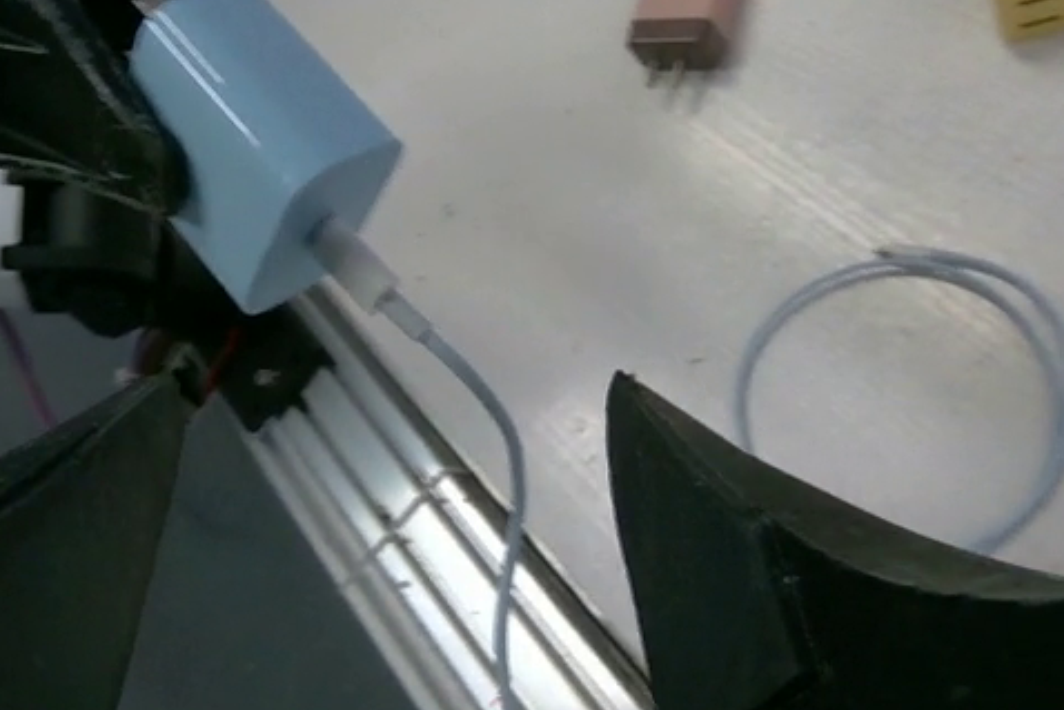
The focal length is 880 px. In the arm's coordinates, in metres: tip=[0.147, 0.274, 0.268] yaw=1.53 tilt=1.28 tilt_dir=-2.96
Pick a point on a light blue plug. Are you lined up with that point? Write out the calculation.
Light blue plug: pixel (292, 154)
Spot straight below the gripper: (800, 507)
Gap right in the picture ≈ 0.002 m
Gap up in the picture ≈ 0.034 m
Picture right, in the arm's axes = (cos(yaw), sin(yaw)) = (cos(1.53), sin(1.53)) = (0.041, 0.999)
Picture up, in the arm's axes = (-sin(yaw), cos(yaw)) = (-0.999, 0.041)
Move = gap right × picture right + gap up × picture up = 0.002 × (0.041, 0.999) + 0.034 × (-0.999, 0.041) = (-0.034, 0.003) m
New position = tip + move = (0.147, 0.274) + (-0.034, 0.003) = (0.113, 0.277) m
Length of the move = √((-0.034)² + 0.003²) = 0.034 m
Lined up (within 0.02 m)? 0.034 ≥ 0.02, so no
